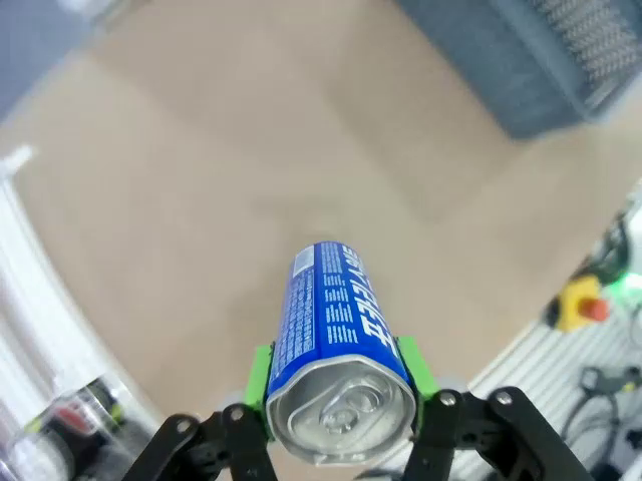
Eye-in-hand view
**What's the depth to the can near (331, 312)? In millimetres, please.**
138 mm or so.

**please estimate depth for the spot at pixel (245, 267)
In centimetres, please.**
Roughly 33.3 cm from the viewpoint.

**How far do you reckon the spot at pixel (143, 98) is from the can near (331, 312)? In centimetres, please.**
It's about 32.3 cm.

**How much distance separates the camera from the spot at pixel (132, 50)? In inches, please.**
I'd estimate 12.4 in.

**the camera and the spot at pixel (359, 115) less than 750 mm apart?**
yes

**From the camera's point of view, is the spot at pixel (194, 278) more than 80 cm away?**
no

